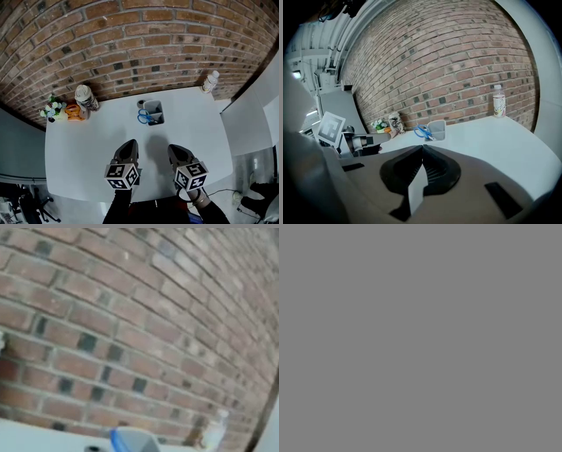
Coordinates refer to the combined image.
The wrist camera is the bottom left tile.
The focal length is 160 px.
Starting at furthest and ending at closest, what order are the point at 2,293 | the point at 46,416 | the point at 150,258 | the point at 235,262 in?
1. the point at 235,262
2. the point at 150,258
3. the point at 46,416
4. the point at 2,293

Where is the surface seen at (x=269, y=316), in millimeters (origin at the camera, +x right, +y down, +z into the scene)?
(719, -169, 777)

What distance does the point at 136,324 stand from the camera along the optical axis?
0.435m

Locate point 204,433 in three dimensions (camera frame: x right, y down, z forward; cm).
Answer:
(24.3, 32.9, 49.0)

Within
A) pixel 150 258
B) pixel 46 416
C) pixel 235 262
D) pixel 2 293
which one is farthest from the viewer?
pixel 235 262

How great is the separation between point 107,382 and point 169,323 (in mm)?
247

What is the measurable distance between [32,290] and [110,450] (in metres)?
0.415

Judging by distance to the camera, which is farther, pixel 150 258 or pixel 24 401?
pixel 150 258

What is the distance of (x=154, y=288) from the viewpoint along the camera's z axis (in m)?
0.458

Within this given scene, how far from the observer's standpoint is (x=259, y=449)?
2.268 ft

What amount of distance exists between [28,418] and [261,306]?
3.447 feet

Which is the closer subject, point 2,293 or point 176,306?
point 2,293

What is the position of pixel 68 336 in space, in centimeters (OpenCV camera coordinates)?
(-16.5, -1.2, 36.1)

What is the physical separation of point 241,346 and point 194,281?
362 mm

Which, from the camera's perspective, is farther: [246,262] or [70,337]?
[246,262]

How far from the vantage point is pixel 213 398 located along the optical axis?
58.1cm

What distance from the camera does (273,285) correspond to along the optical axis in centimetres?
79.7

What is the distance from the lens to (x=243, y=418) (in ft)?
2.329

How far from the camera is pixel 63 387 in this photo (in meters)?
0.350

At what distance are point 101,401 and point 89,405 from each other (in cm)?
3.3

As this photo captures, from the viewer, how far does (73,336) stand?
366 millimetres

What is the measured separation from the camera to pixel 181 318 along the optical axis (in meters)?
0.500

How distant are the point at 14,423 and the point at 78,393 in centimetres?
17.1
